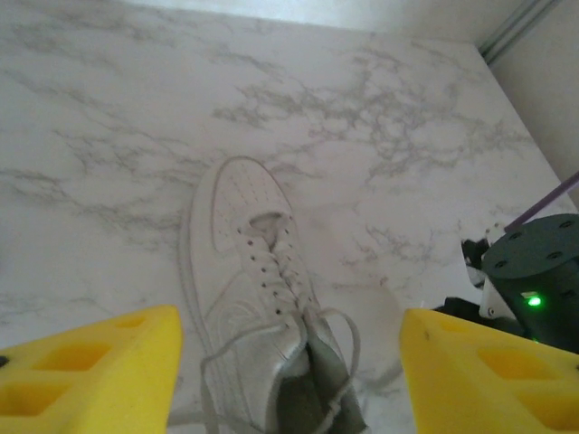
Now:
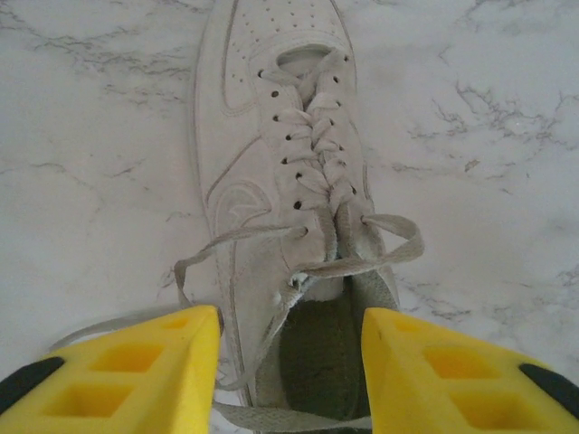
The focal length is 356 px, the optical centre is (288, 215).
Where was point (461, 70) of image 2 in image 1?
[368, 217]
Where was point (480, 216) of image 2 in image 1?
[395, 316]
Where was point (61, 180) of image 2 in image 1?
[91, 311]
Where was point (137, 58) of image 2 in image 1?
[150, 218]
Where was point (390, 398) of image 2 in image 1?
on the gripper
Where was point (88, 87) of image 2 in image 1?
[114, 240]
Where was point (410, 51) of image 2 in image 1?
[334, 207]
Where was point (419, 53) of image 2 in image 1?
[340, 208]
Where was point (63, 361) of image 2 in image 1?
on the gripper
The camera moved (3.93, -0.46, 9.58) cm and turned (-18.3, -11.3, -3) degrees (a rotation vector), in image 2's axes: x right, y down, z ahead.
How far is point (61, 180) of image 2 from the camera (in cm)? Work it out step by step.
In image 1: (91, 311)
Lens distortion: small
Without the rotation = (91, 311) rotated by (18.3, 11.3, 3) degrees = (178, 184)
Shift in x = 178 - 61 = 117 px
Pixels from centre = 178 - 288 = -110 px
Depth = (focal length * move right - pixels from centre * move ahead) / shift = (356 * 3.93 - (-110) * 9.58) / 117 = (1399.08 - (-1053.8)) / 117 = 2452.88 / 117 = 21.0 cm
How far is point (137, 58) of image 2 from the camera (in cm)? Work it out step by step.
In image 1: (150, 218)
Lens distortion: small
Without the rotation = (150, 218) rotated by (18.3, 11.3, 3) degrees = (225, 98)
Shift in x = 225 - 137 = 88 px
Pixels from centre = 225 - 288 = -63 px
Depth = (focal length * move right - pixels from centre * move ahead) / shift = (356 * 3.93 - (-63) * 9.58) / 88 = (1399.08 - (-603.54)) / 88 = 2002.62 / 88 = 22.8 cm
